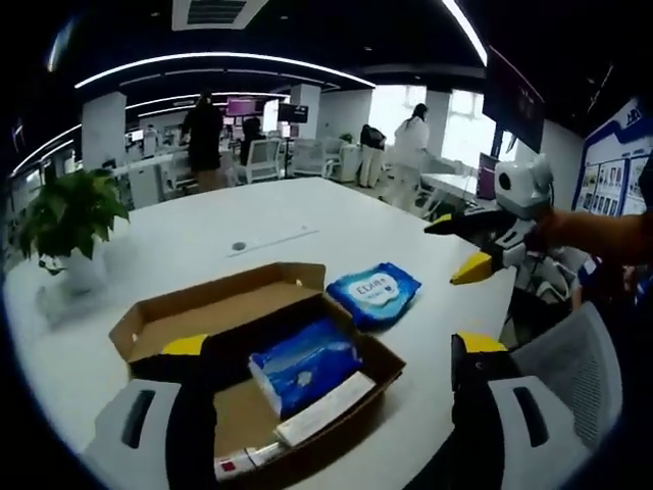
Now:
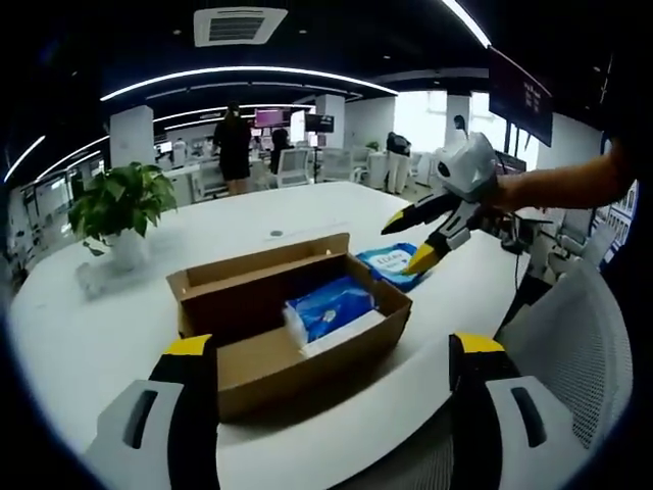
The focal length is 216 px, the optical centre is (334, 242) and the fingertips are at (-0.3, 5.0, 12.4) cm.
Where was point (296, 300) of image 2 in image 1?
[263, 357]
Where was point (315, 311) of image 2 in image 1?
[288, 375]
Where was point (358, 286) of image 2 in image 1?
[337, 336]
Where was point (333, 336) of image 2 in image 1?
[312, 412]
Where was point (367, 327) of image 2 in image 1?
[354, 400]
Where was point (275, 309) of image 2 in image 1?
[240, 359]
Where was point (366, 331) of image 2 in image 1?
[353, 405]
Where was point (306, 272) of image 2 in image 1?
[274, 316]
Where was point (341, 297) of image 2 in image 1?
[318, 356]
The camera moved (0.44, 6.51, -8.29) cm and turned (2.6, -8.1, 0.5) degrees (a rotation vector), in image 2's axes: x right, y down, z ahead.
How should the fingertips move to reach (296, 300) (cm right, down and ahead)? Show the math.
Same point in image 1: (263, 357)
Lens distortion: too large to triangulate
Depth by eye ≈ 32.4 cm
Right of the camera ≈ -5.9 cm
Down from the camera ≈ 9.0 cm
From the fingertips = (right, down, depth) − fingertips = (-5.9, 9.0, 32.4) − (-0.3, 5.0, 12.4) = (-5.6, 4.0, 20.0) cm
Is that point where the fingertips would close? no
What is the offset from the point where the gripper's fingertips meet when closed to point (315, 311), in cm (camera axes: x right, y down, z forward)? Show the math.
Same point in image 1: (288, 375)
Lens distortion: too large to triangulate
Depth by eye ≈ 29.2 cm
Right of the camera ≈ -2.6 cm
Down from the camera ≈ 9.7 cm
From the fingertips = (right, down, depth) − fingertips = (-2.6, 9.7, 29.2) − (-0.3, 5.0, 12.4) = (-2.3, 4.7, 16.8) cm
Is that point where the fingertips would close? no
